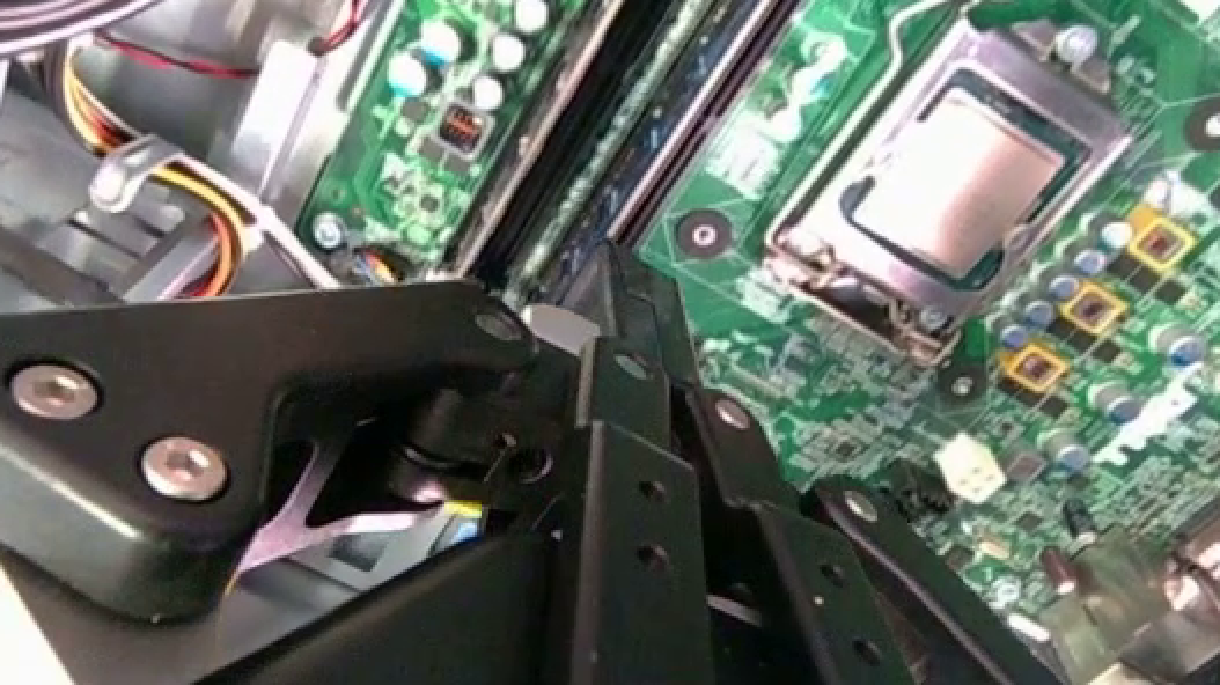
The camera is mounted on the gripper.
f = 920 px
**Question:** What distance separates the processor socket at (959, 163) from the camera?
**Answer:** 7.4 in or so.

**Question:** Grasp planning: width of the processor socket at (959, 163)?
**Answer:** Roughly 2.6 in.

